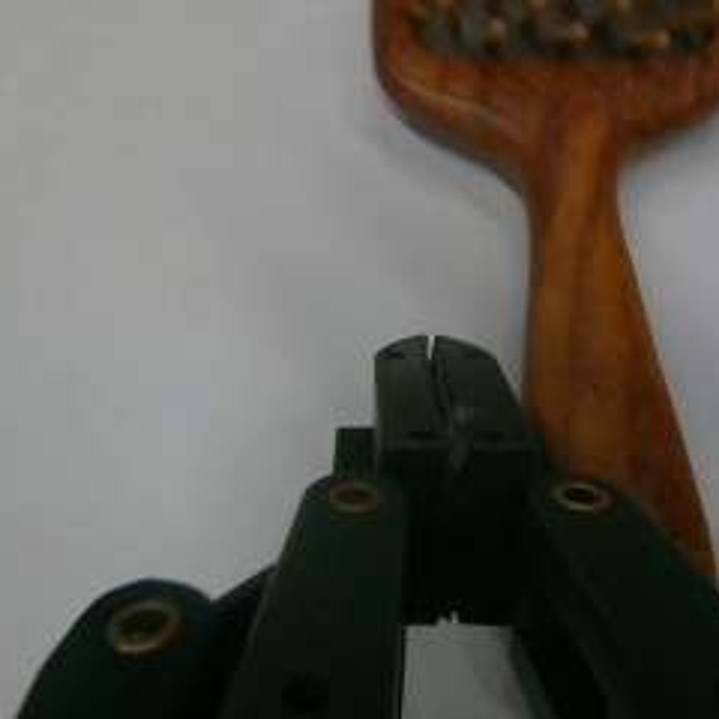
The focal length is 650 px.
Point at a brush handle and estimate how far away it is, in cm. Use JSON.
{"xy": [597, 396], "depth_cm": 10.7}
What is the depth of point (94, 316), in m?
0.133
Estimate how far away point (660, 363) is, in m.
0.124
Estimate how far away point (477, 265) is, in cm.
13.5
